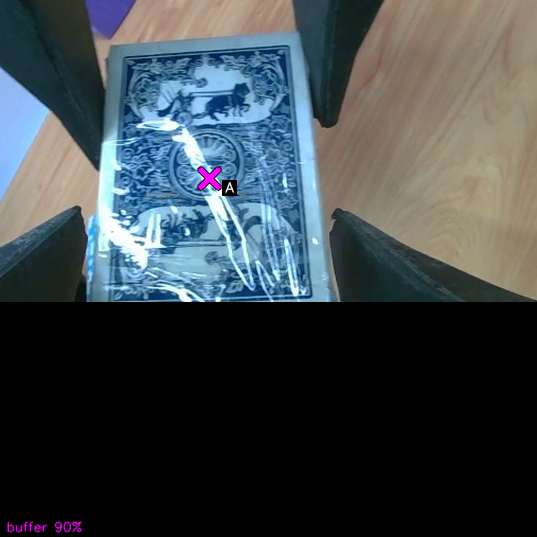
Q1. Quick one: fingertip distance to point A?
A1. Approximately 0.024 meters

